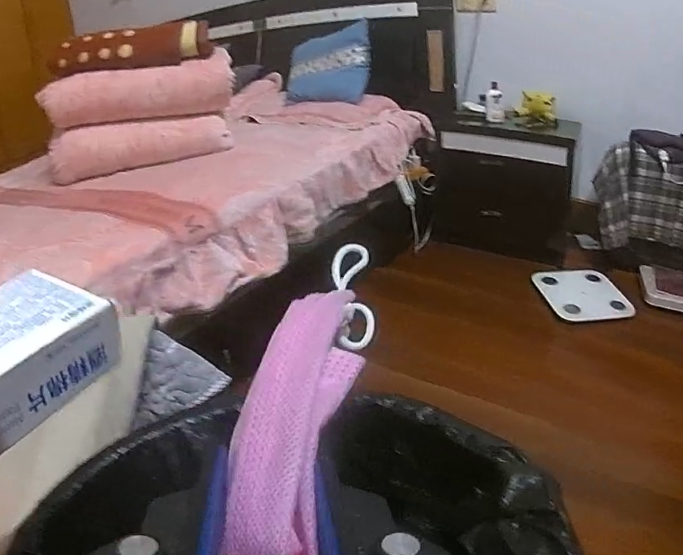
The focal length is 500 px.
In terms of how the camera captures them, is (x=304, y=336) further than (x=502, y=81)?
No

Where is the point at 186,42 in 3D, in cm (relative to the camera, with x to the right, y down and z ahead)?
(-43.7, -72.0, 131.5)

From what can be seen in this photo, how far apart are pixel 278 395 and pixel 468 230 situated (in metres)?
1.75

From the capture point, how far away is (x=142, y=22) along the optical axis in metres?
2.68

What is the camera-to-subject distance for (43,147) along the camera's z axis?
10.106 feet

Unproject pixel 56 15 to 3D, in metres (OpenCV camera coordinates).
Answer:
(-2.014, -2.052, 2.879)

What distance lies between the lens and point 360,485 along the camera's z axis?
35.5 centimetres

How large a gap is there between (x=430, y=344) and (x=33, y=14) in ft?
11.52

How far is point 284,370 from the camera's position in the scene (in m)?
0.13

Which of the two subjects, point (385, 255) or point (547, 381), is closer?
point (547, 381)

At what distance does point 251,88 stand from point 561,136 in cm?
140.9

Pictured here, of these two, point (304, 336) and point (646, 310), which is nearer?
point (304, 336)

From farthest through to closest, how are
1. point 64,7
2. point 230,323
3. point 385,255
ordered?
point 64,7, point 385,255, point 230,323

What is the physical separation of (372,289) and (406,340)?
0.29m

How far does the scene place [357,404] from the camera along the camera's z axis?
35.3cm

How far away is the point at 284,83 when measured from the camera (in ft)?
7.28

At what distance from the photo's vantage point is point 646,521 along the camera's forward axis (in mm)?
737

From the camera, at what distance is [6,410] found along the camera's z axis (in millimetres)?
131

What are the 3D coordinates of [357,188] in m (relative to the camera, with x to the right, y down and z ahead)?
(0.054, -0.272, 1.500)

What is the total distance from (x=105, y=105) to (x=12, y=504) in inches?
51.89

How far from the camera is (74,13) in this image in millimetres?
2956

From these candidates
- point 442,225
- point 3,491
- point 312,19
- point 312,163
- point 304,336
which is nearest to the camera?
point 304,336

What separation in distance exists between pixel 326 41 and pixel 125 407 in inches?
75.06
